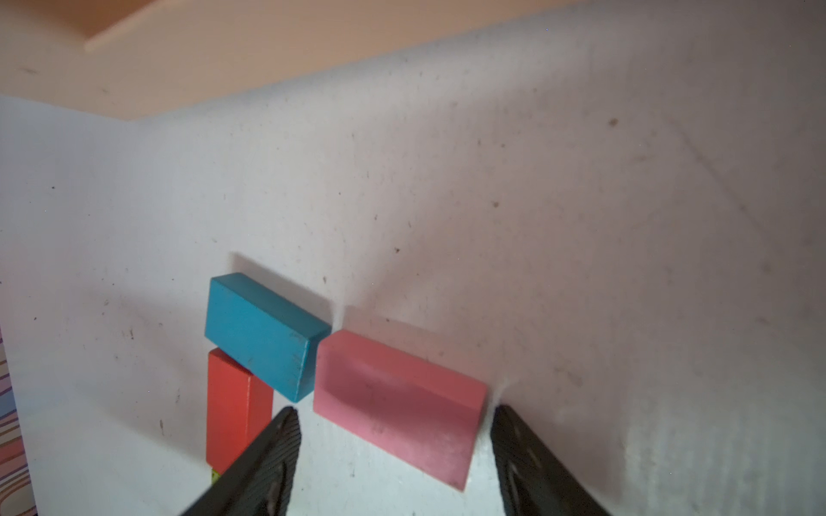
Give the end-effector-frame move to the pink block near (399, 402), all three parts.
Left 0.0 in, up 0.1 in and forward 0.2 in
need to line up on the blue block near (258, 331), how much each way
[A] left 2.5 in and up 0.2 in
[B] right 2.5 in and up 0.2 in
[A] left 2.5 in and up 0.2 in
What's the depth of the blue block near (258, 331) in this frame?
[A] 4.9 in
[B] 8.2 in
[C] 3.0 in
[A] 4.9 in
